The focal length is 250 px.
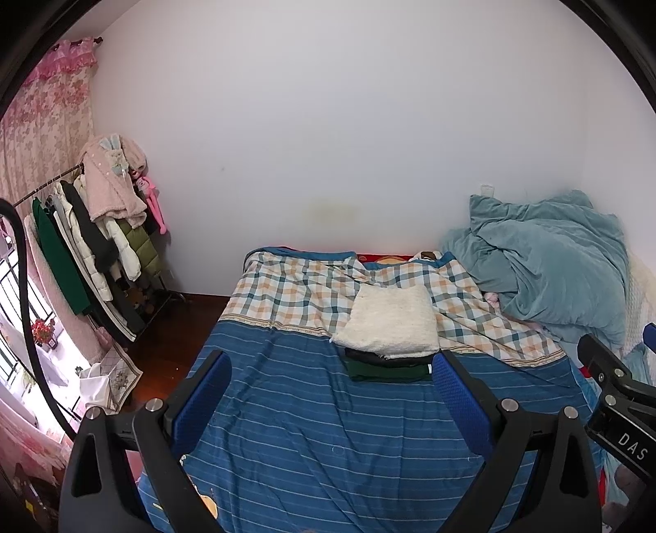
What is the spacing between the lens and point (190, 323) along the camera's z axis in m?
1.61

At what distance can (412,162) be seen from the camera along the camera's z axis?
1061mm

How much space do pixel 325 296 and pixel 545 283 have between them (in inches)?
35.89

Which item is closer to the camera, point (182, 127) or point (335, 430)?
point (335, 430)

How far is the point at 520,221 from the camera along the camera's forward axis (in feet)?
3.10

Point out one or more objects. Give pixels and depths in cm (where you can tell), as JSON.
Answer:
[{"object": "cream fleece garment", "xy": [388, 322], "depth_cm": 73.3}, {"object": "plaid sheet", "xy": [295, 291], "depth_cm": 113.7}, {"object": "blue striped bedcover", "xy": [312, 431], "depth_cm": 63.8}, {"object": "clothes rack", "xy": [94, 246]}, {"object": "crumpled teal duvet", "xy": [550, 263]}]

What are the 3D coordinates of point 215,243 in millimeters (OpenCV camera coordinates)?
(-720, -220, 1467)

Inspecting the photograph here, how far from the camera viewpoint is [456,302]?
0.95 m

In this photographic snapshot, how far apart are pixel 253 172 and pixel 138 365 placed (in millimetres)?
1471

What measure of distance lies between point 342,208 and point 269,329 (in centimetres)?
69.4

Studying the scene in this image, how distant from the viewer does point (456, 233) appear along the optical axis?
1.15 metres

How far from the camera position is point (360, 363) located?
2.538ft

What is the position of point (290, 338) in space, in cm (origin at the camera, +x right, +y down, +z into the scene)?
(-15.2, 22.7, 93.3)

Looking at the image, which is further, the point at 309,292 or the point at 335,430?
the point at 309,292

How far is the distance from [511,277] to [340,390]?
0.80 metres

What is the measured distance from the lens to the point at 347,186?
1180 millimetres

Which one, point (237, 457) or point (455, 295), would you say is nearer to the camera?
point (237, 457)

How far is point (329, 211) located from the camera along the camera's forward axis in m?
1.27
